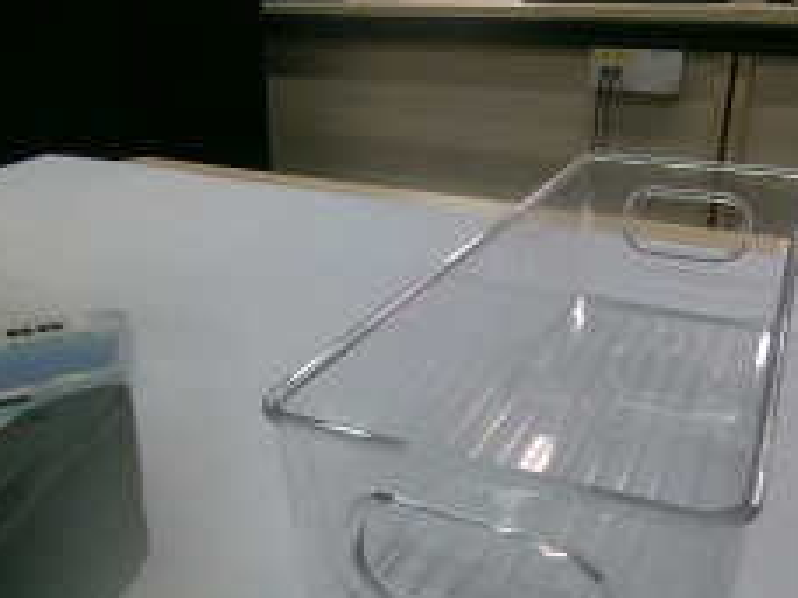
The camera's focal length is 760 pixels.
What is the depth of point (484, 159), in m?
1.645
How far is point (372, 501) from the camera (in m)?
0.153
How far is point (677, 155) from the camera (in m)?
1.494
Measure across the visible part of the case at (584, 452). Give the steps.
Actual span ≈ 9.7 cm
Edge pixels: (266, 404), (764, 480)
Span in pixels = √((764 − 266)² + (480 − 404)²) = 504 px
